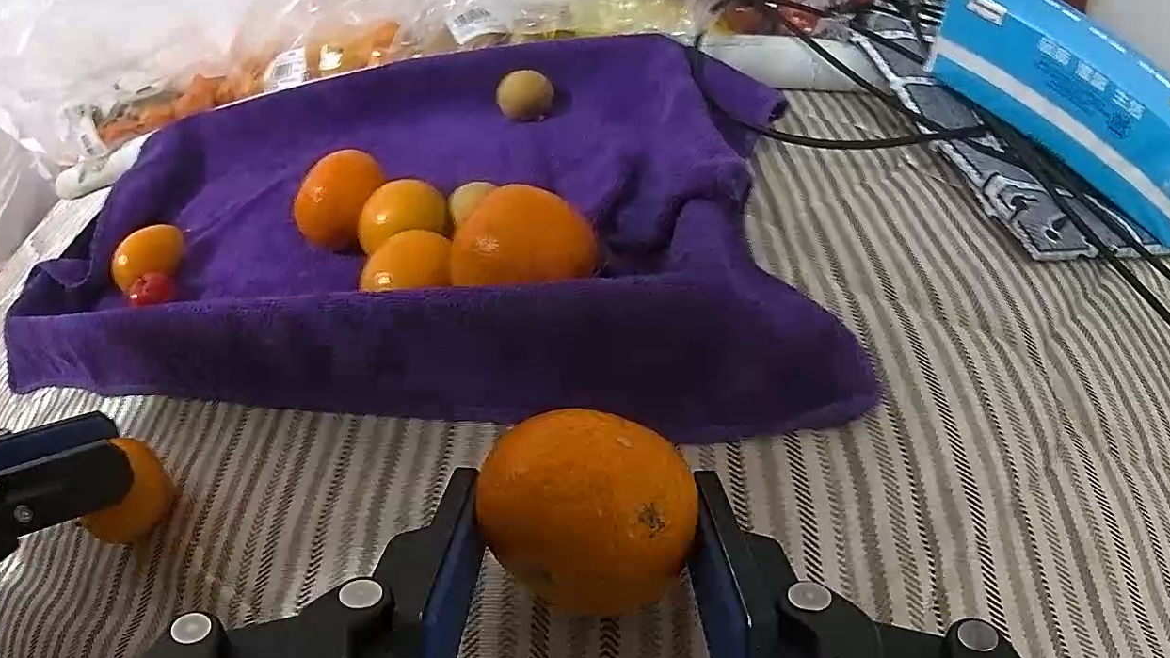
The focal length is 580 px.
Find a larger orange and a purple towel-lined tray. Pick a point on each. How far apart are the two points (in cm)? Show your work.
Larger orange: pixel (586, 512), depth ≈ 9.4 cm
Purple towel-lined tray: pixel (424, 347), depth ≈ 15.1 cm
Difference in the image plane ≈ 5.0 cm
Depth difference = 15.1 − 9.4 = 5.7 cm
Straight-line distance = √(difference in the image plane² + depth difference²) = √(5.0² + 5.7²) = 7.6 cm
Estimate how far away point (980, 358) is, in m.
0.154
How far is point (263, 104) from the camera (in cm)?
30.9
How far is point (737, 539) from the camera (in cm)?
9.1
